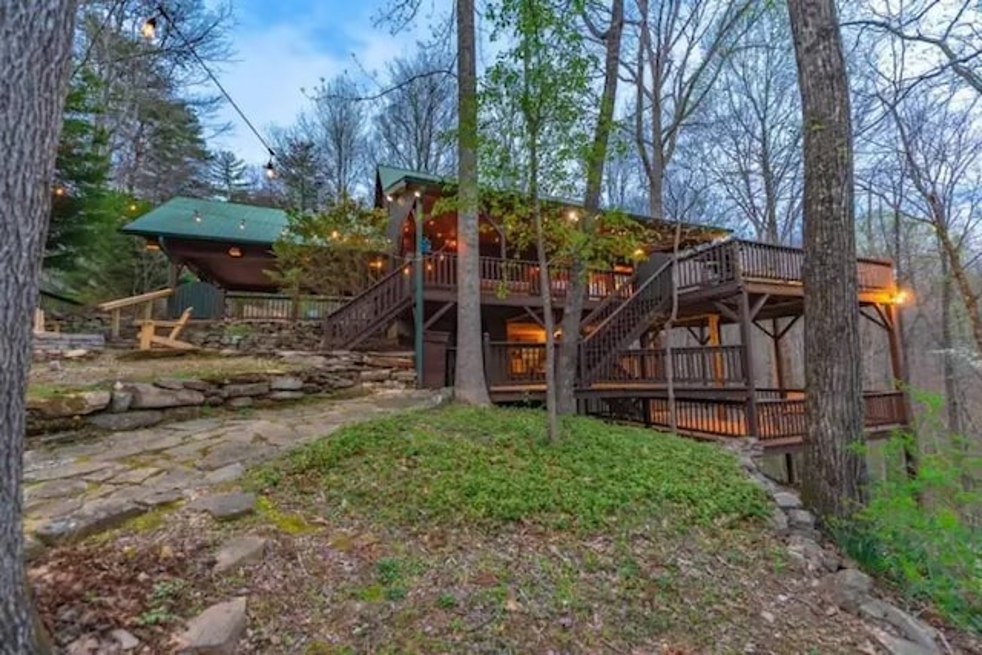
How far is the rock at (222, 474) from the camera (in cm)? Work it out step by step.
Edges: (204, 481), (244, 467)
Actual span ≈ 33.5 cm
Span in the image = √((244 − 204)² + (481 − 467)²) = 42 px
Focal length ≈ 450 px
Distance from the camera = focal length × actual span ÷ span in the image = 450 × 33.5 ÷ 42 = 358.9 cm
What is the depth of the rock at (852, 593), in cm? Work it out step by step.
Edges: (831, 574), (865, 600)
Actual span ≈ 27.7 cm
Span in the image = √((865 − 831)² + (600 − 574)²) = 43 px
Distance from the camera = focal length × actual span ÷ span in the image = 450 × 27.7 ÷ 43 = 289.9 cm
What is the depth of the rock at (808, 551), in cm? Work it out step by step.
Edges: (789, 536), (824, 569)
Actual span ≈ 35.4 cm
Span in the image = √((824 − 789)² + (569 − 536)²) = 48 px
Distance from the camera = focal length × actual span ÷ span in the image = 450 × 35.4 ÷ 48 = 331.9 cm
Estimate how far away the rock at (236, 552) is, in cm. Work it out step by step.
Edges: (214, 562), (267, 541)
Actual span ≈ 31.4 cm
Span in the image = √((267 − 214)² + (562 − 541)²) = 57 px
Distance from the camera = focal length × actual span ÷ span in the image = 450 × 31.4 ÷ 57 = 247.9 cm
